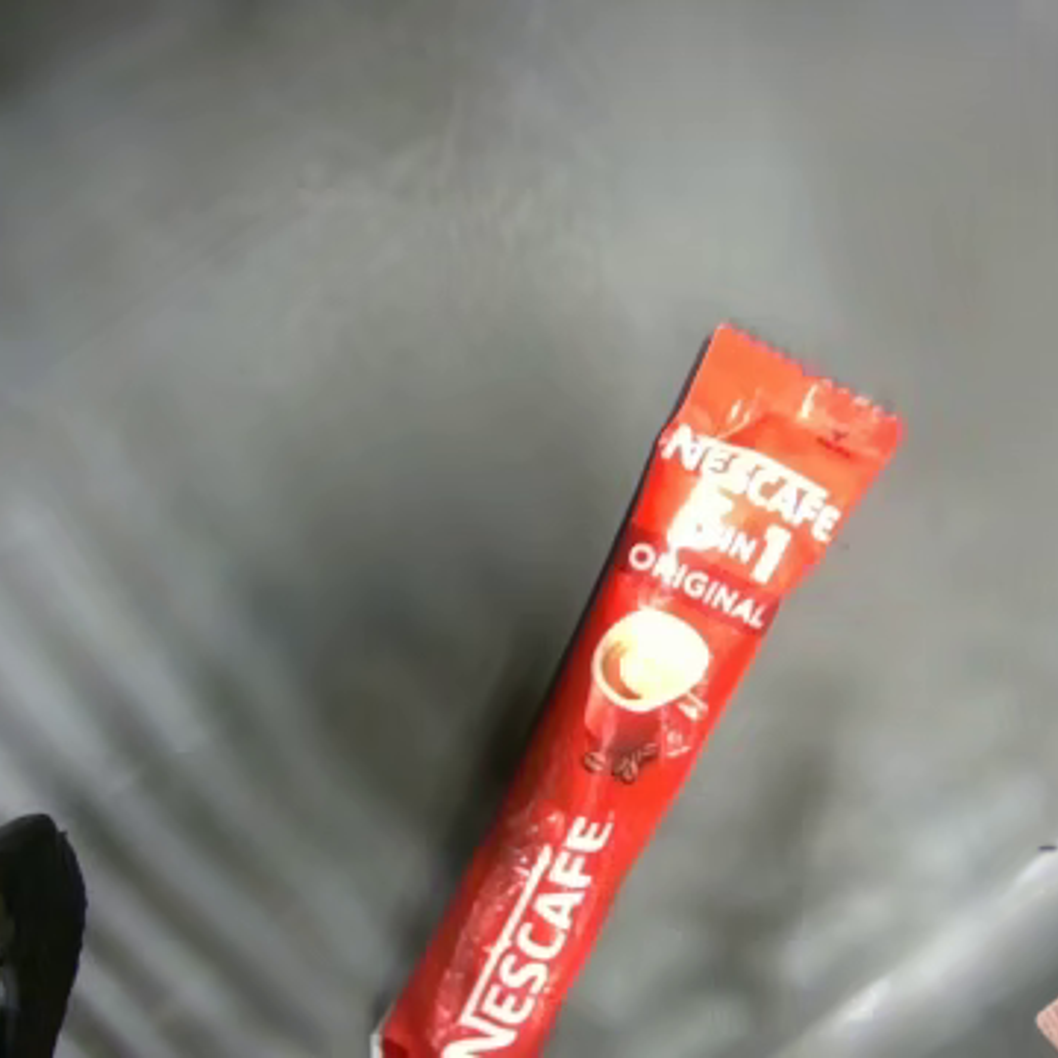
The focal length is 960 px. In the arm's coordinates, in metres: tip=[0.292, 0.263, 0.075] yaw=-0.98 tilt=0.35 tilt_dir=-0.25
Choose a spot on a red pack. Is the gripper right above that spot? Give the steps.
Red pack: pixel (774, 445)
Spot straight below the gripper: (507, 655)
Gap right in the image ~ 0.044 m
Gap up in the image ~ 0.033 m
Image right, in the arm's axes = (cos(yaw), sin(yaw)) = (cos(-0.98), sin(-0.98)) = (0.557, -0.830)
Image up, in the arm's axes = (-sin(yaw), cos(yaw)) = (0.830, 0.557)
Move = gap right * image right + gap up * image up = 0.044 * (0.557, -0.830) + 0.033 * (0.830, 0.557) = (0.052, -0.018) m
Target = tip + move = (0.292, 0.263) + (0.052, -0.018) = (0.344, 0.245) m
Length of the move = sqrt(0.052**2 + (-0.018)**2) = 0.055 m
Lined up (within 0.02 m)? 0.055 >= 0.02, so no
